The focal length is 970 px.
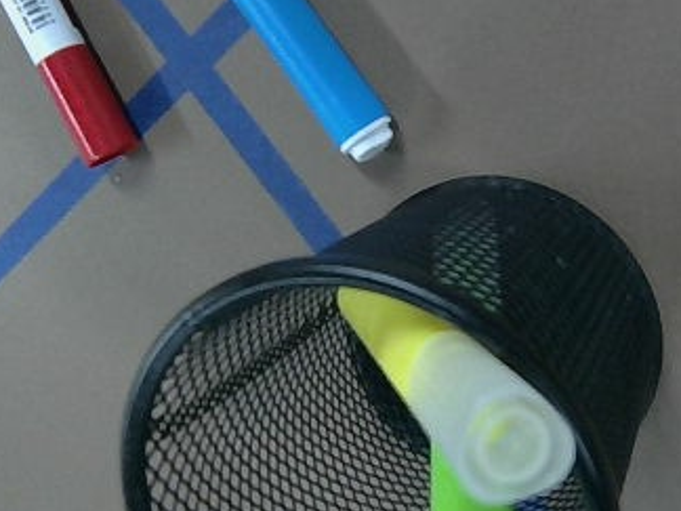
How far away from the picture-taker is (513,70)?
22.8 centimetres

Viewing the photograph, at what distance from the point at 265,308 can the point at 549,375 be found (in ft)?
0.257

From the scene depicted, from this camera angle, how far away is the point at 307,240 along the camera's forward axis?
0.864 feet

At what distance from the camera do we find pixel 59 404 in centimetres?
31.3

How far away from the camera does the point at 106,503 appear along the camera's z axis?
315 millimetres

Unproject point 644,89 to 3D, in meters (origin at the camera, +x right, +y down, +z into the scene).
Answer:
(0.069, -0.038, 0.217)

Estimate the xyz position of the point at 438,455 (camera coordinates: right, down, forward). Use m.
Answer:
(0.017, 0.035, 0.171)

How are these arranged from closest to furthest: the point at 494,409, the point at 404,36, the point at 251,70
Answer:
the point at 494,409 → the point at 404,36 → the point at 251,70

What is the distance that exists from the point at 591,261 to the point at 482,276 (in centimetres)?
4.6

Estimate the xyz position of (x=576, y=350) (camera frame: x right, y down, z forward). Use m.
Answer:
(0.042, 0.017, 0.172)

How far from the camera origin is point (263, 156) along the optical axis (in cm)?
26.2

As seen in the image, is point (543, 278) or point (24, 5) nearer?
point (543, 278)

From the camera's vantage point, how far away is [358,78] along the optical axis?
9.40 inches

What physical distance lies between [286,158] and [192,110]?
31 mm

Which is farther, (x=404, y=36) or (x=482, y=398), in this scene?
(x=404, y=36)

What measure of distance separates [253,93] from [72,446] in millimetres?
133

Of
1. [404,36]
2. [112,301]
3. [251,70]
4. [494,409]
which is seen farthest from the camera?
[112,301]

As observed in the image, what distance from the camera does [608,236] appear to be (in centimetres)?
22.8

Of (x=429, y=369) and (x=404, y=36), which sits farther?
(x=404, y=36)

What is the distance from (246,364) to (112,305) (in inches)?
4.00

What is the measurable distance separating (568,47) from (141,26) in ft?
0.387

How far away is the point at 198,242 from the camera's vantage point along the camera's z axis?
277mm

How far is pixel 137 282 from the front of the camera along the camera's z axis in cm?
28.9
